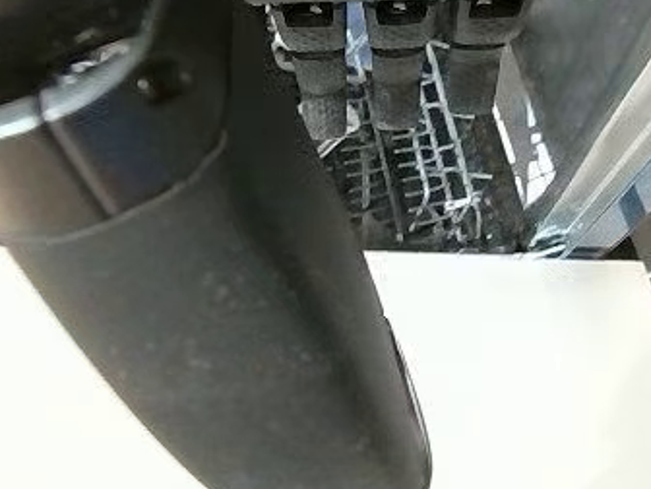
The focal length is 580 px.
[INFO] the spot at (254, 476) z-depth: 0.077 m
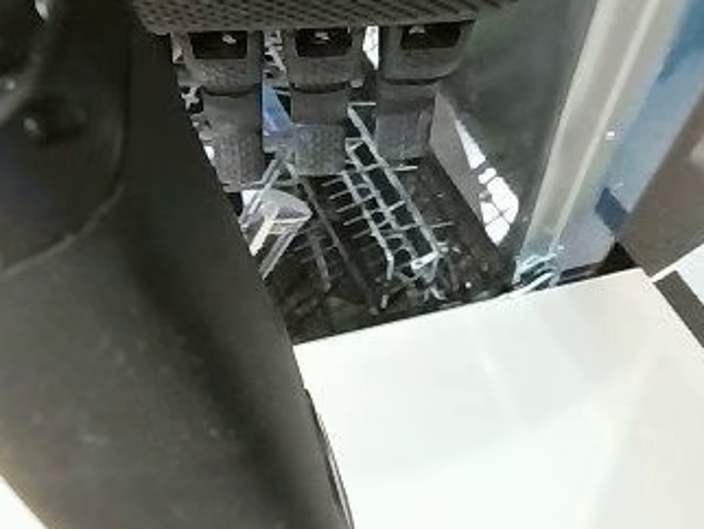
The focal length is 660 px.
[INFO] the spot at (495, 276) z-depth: 0.649 m
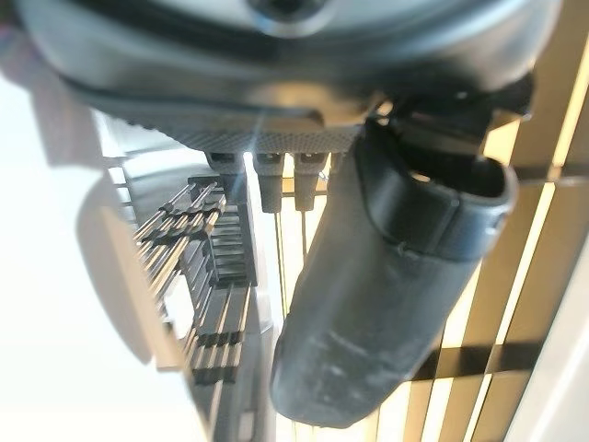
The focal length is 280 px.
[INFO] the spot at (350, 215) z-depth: 0.060 m
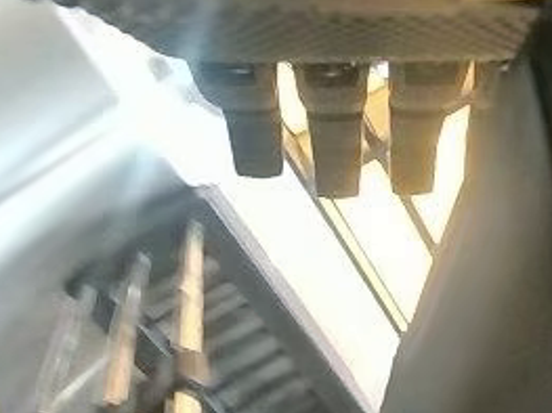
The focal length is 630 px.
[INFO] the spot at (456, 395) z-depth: 0.065 m
